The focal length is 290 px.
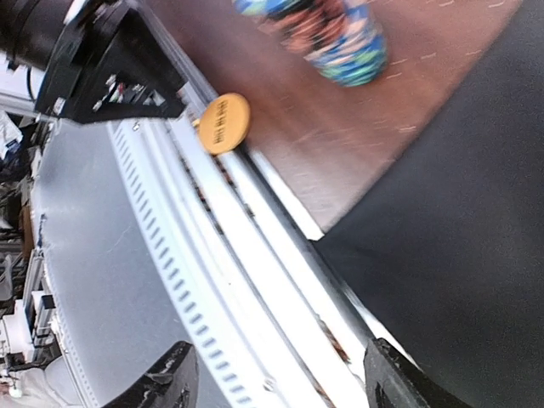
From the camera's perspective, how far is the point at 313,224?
0.176 metres

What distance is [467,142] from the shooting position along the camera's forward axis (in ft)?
0.403

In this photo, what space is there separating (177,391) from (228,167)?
165mm

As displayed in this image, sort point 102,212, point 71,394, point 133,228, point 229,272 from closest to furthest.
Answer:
point 229,272 → point 133,228 → point 102,212 → point 71,394

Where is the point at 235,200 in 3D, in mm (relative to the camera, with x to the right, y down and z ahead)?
(-29, -1, 208)

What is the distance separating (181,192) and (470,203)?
21.3 cm

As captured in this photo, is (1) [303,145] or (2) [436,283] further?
(1) [303,145]

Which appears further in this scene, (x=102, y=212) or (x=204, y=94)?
(x=102, y=212)

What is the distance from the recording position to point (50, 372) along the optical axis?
54.1cm

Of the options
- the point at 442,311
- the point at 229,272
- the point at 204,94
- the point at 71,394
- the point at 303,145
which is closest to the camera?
the point at 442,311

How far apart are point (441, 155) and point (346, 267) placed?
0.079 m

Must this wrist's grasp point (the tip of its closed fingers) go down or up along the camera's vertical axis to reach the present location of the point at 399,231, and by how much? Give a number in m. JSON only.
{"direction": "up", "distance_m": 0.039}

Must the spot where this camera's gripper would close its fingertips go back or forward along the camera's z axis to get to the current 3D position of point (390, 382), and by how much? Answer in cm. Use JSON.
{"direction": "back", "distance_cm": 2.1}

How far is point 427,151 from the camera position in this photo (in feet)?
0.446

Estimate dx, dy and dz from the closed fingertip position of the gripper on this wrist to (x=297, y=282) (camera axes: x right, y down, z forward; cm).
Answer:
(1.3, -0.3, 8.7)

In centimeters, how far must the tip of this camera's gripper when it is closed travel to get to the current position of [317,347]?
8.8

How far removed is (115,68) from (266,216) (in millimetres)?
138

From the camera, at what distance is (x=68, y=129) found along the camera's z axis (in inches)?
16.98

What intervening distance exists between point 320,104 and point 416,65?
0.222ft

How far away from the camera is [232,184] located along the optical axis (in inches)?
8.40

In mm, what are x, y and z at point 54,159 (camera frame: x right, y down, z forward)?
(-452, -86, 467)

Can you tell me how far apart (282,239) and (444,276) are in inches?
3.95

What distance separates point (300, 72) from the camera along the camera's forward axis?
0.188 meters

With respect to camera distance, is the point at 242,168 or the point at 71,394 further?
the point at 71,394

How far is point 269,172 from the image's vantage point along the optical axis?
7.71 inches

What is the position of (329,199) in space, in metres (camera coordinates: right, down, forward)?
(0.032, -0.001, 0.171)

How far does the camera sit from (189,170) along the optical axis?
239 mm
